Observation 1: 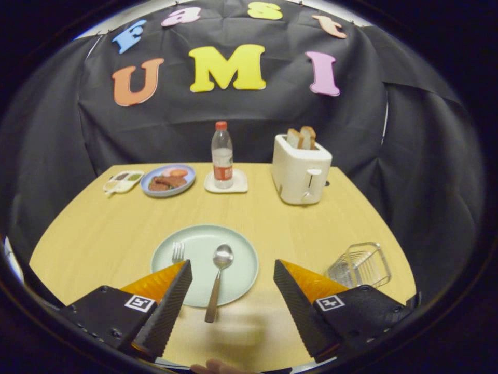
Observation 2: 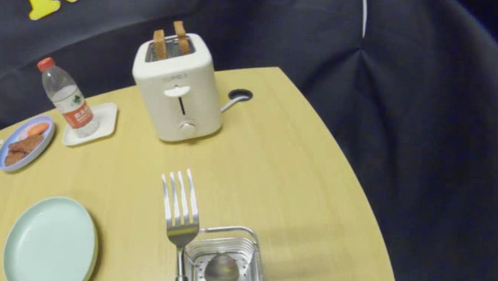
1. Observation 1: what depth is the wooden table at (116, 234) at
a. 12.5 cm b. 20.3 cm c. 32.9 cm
c
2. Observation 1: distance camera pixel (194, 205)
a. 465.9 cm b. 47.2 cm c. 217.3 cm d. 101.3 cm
b
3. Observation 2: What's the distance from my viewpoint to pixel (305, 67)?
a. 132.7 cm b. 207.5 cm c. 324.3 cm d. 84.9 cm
d
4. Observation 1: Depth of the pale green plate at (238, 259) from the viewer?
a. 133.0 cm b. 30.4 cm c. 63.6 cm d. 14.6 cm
b
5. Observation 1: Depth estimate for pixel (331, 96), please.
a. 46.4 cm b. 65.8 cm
b
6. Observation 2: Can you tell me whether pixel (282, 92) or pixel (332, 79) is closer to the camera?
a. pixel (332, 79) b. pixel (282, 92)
b
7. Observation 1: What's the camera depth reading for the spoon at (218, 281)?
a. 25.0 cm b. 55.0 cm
a
